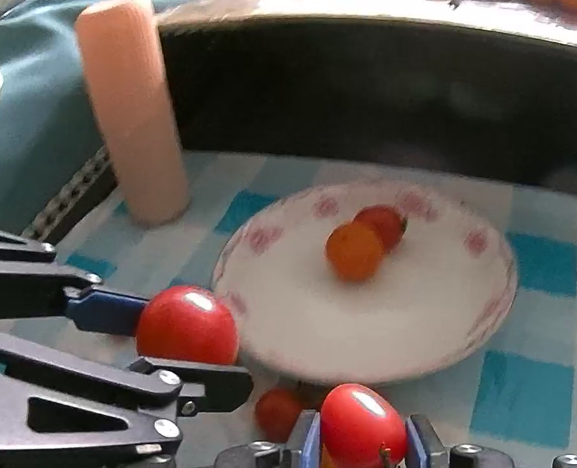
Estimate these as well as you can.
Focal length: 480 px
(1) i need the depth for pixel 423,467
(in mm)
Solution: 93mm
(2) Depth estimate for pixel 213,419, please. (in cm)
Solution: 24.3cm
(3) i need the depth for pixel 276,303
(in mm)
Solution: 291mm
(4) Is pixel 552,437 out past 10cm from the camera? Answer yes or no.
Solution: yes
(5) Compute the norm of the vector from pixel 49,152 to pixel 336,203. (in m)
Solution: 0.242m
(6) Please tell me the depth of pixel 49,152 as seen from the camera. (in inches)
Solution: 14.4in
